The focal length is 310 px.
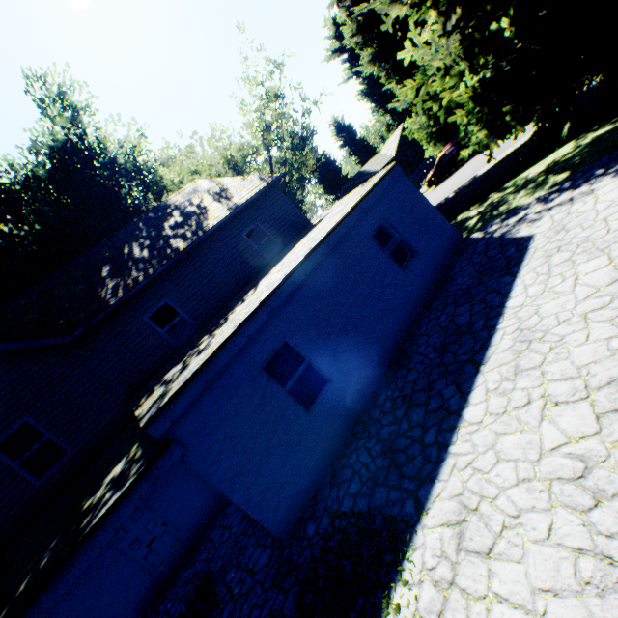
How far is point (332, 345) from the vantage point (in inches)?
293

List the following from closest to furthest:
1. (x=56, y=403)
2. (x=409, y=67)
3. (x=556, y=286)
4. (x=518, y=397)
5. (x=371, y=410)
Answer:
(x=518, y=397) < (x=556, y=286) < (x=371, y=410) < (x=56, y=403) < (x=409, y=67)

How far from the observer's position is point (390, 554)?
3.96 metres

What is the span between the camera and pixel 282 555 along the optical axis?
565cm

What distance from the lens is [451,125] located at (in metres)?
24.1

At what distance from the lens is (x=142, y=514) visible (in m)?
9.07

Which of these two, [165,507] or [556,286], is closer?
[556,286]

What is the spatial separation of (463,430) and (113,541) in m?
9.98

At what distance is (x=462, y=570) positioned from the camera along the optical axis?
320 centimetres

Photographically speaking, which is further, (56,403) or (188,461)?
(56,403)

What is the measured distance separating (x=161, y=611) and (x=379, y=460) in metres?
7.31

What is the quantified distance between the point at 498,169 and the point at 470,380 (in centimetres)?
1003

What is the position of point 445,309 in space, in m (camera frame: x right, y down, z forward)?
(3.43, 0.01, 7.75)

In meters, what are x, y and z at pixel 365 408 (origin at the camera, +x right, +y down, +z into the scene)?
(1.32, 2.34, 7.22)

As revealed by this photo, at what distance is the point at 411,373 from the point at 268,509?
3.97 meters

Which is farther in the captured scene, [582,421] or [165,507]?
[165,507]

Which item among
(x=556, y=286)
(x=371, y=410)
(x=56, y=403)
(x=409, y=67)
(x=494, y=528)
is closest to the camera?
(x=494, y=528)

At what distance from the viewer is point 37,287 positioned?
44.7 ft

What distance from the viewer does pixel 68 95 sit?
75.3 feet

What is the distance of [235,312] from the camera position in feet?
27.1

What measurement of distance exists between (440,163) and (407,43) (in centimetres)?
1754

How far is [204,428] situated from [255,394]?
1141 millimetres

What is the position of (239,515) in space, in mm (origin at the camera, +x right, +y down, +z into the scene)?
(-1854, 5536, 8297)
